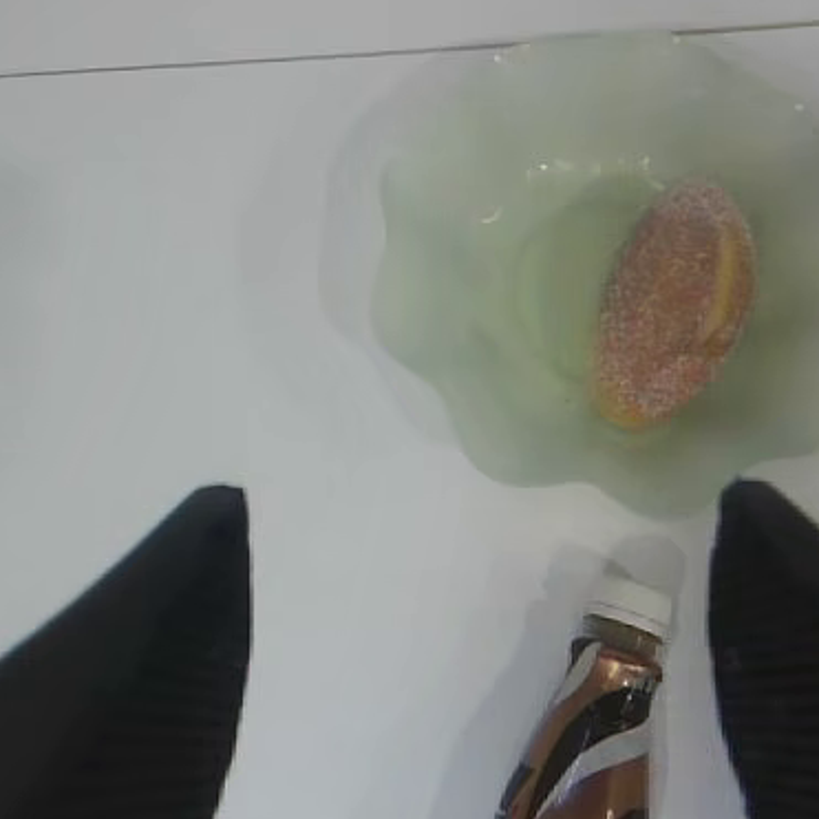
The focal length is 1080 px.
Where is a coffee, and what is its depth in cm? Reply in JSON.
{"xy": [603, 753], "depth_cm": 40.6}
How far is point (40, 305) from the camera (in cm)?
50.8
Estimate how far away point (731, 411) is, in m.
0.468
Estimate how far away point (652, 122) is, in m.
0.513
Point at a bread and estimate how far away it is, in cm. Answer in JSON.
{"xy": [672, 301], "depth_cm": 44.7}
